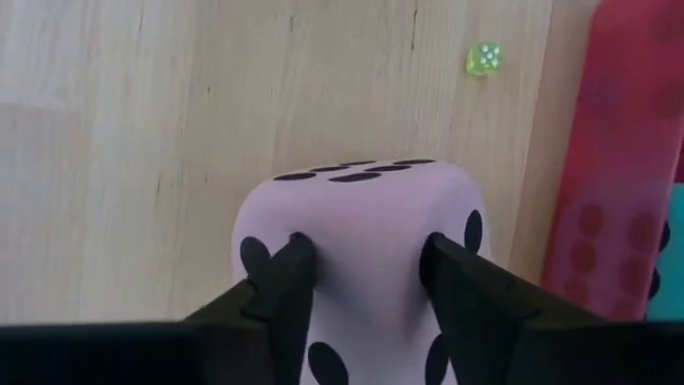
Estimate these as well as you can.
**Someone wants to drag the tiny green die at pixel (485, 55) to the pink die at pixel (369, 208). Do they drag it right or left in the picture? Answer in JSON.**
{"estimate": "left"}

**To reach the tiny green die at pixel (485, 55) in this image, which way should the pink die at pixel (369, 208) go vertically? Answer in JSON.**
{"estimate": "up"}

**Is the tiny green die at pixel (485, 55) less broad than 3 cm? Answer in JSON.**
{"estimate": true}

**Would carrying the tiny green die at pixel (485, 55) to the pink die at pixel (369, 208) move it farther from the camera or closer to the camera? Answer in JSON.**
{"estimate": "closer"}

